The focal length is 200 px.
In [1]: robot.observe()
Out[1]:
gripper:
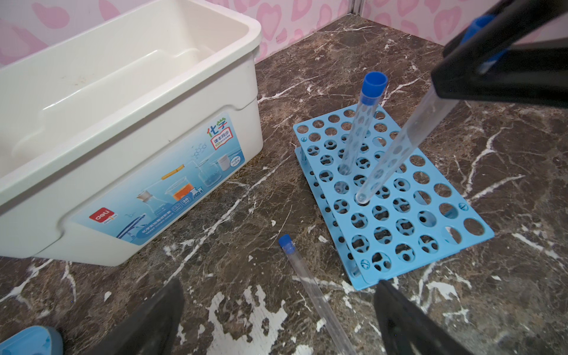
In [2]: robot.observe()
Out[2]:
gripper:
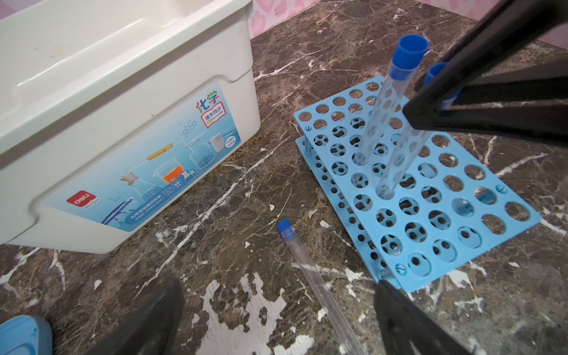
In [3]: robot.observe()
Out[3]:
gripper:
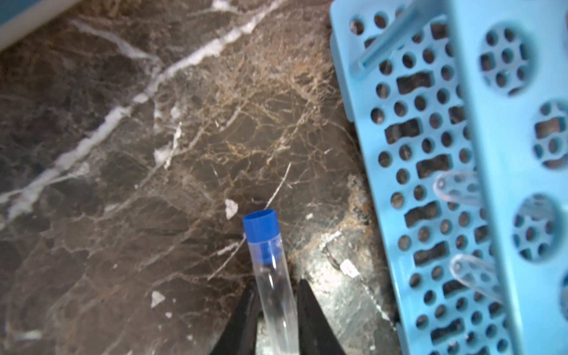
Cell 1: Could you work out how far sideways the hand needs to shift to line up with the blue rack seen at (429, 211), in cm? 15 to the right
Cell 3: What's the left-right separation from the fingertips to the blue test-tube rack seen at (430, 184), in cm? 8 to the right
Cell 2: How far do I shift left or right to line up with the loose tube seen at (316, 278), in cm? 4 to the right
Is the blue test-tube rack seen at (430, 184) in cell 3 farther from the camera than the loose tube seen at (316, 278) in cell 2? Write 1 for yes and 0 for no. 0
